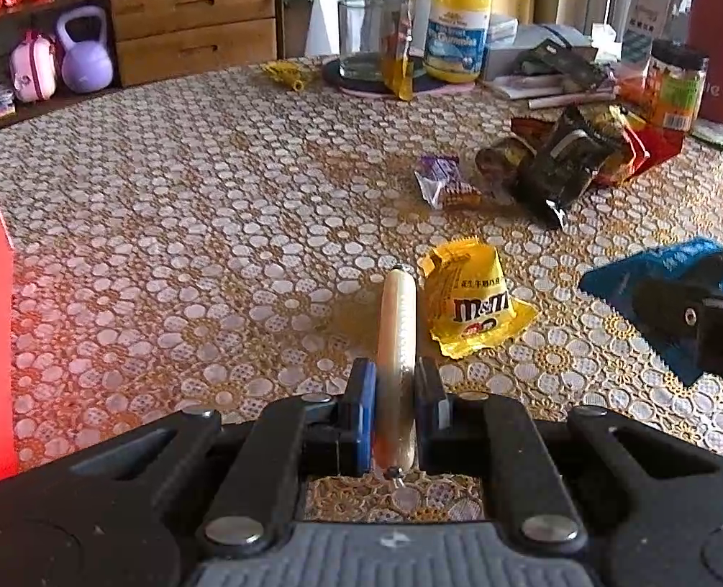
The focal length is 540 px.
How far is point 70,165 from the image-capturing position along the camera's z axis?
1.242 ft

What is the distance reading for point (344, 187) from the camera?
350mm

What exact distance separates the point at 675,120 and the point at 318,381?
416mm

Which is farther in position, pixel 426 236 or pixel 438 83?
pixel 438 83

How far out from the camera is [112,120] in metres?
0.446

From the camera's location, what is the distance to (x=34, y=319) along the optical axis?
251 mm

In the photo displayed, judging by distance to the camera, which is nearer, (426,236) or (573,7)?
(426,236)

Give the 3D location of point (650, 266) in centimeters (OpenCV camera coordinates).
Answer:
(11.2, -0.9, 18.9)

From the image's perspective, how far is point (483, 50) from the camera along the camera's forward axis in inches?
19.40

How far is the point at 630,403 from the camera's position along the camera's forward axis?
212 millimetres

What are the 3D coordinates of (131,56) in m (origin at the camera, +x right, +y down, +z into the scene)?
(-0.666, -0.655, 1.325)

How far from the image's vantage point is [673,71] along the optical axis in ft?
1.301

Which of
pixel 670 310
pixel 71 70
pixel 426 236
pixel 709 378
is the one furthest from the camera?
pixel 71 70

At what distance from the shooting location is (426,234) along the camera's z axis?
309 mm

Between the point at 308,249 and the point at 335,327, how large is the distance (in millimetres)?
63

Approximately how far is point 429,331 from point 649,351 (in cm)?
10.9

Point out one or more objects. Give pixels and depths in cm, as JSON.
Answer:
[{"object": "table", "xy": [183, 208], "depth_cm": 33.0}]

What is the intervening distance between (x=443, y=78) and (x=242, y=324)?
35.9cm
